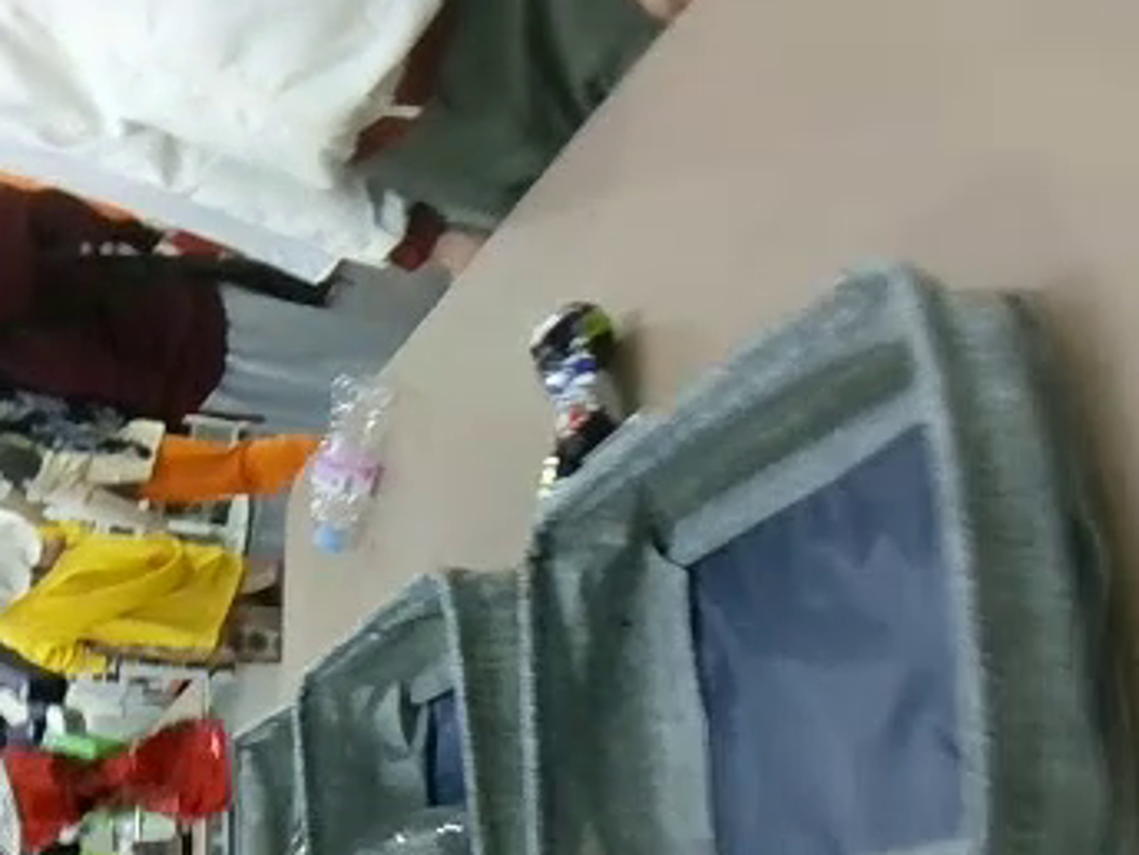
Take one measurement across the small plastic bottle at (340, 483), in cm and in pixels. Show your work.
Physical span: about 17.0 cm
Opposite edges: (321, 549), (372, 381)
Span in the image = sqrt((372 - 321)^2 + (549 - 381)^2) = 176 px
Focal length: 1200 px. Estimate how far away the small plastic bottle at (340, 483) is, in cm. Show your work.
Distance from the camera = focal length * physical span / span in the image = 1200 * 17.0 / 176 = 115.9 cm
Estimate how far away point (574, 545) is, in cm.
59.9
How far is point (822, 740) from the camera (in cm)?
48.8
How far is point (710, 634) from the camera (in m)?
0.571
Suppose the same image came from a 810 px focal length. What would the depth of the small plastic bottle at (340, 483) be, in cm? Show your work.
Distance from the camera = focal length * physical span / span in the image = 810 * 17.0 / 176 = 78.2 cm
